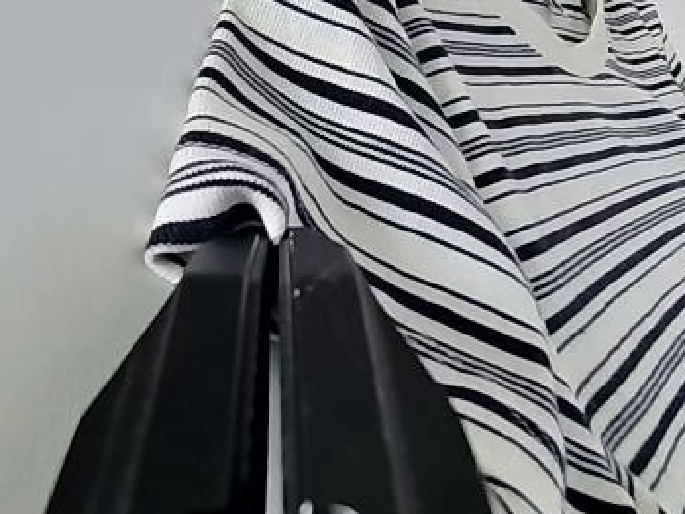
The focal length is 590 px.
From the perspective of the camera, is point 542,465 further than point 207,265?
Yes

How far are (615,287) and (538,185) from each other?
4.2 centimetres

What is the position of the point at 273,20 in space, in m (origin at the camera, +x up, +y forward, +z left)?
(0.054, 0.132, 0.016)

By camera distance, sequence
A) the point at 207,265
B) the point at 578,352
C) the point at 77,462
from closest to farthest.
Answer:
the point at 77,462 < the point at 207,265 < the point at 578,352

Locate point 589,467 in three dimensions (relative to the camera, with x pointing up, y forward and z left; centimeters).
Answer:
(-4.6, 13.9, -5.3)

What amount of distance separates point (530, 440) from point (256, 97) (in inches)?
3.36

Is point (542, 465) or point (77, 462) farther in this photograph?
point (542, 465)

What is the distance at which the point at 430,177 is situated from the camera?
0.437ft

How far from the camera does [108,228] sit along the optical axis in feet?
0.30

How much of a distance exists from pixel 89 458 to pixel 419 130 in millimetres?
102

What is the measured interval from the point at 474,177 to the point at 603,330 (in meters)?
0.06

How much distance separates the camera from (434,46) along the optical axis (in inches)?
7.56

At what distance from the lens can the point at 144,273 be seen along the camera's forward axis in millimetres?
92

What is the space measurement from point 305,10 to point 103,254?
80mm

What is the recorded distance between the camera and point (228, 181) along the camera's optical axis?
102 millimetres

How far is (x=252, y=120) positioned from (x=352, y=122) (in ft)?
0.08

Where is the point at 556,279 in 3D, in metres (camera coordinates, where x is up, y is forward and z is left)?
(-0.006, 0.183, -0.063)

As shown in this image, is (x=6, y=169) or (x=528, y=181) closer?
(x=6, y=169)

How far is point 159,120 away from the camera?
104 millimetres

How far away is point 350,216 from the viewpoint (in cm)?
12.2

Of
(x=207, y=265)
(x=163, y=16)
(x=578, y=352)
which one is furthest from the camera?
(x=578, y=352)

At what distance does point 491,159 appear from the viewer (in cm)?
18.6

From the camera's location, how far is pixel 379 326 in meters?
0.07
